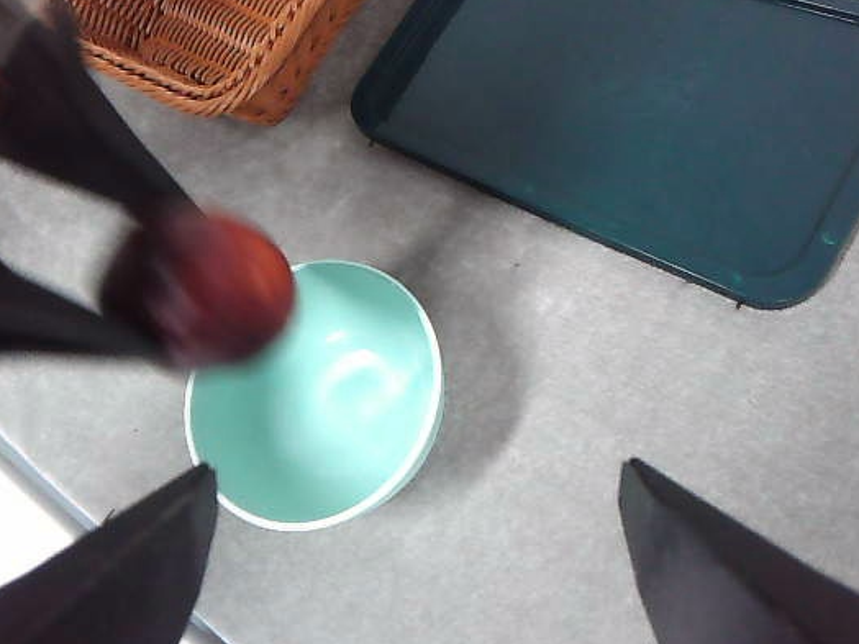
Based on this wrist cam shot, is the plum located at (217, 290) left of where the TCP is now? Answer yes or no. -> Yes.
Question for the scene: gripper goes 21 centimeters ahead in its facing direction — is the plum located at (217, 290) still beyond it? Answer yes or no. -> No.
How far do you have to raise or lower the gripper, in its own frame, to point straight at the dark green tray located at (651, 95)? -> 3.6 centimeters up.
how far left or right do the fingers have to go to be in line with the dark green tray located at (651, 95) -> 11.9 centimeters to the right.
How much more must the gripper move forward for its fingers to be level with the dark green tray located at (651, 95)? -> 28.8 centimeters.
